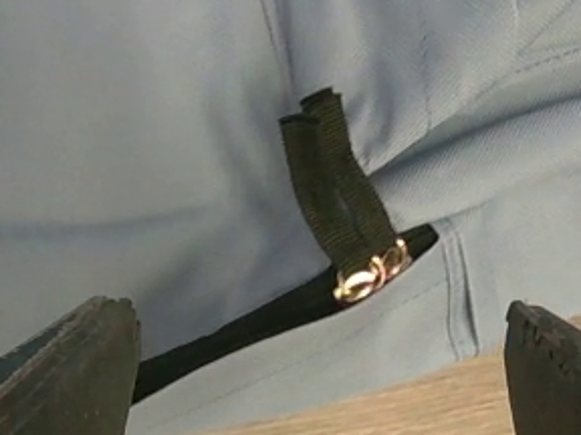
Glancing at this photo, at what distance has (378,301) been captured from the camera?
0.690 ft

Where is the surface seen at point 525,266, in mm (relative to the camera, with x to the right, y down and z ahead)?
(70, 15, 230)

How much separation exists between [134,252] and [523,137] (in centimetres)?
11.0

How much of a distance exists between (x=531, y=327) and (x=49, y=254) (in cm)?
12.0

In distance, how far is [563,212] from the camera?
231mm

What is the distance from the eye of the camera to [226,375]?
205 millimetres

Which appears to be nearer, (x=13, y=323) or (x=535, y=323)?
(x=535, y=323)

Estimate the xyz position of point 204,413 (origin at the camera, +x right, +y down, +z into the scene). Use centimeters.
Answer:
(-2.2, 5.2, 21.0)

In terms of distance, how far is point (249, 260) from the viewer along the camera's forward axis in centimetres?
21.3

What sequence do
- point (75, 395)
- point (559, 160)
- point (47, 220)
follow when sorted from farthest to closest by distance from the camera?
point (559, 160) > point (47, 220) > point (75, 395)

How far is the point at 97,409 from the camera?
129mm

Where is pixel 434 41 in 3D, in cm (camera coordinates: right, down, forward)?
(3.6, -4.3, 19.4)

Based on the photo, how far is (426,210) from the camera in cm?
21.3

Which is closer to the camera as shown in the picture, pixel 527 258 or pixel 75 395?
pixel 75 395

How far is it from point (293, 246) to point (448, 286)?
0.151 ft

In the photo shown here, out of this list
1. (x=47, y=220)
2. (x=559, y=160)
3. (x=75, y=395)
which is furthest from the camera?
(x=559, y=160)

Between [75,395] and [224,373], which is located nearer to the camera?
[75,395]

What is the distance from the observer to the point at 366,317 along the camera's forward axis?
21.3 centimetres

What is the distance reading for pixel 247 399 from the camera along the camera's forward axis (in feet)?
0.701

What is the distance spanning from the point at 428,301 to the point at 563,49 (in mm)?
79

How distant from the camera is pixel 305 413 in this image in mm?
271

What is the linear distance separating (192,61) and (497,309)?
0.112 m

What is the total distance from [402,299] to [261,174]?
51 millimetres
